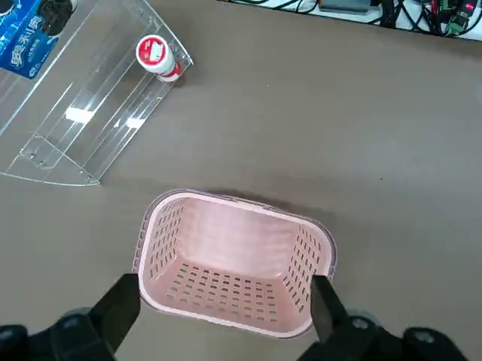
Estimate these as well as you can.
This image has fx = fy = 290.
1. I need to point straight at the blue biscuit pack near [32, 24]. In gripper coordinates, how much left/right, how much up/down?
It's 9.4in to the left and 8.4in up.
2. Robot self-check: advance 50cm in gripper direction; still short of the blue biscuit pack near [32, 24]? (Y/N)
N
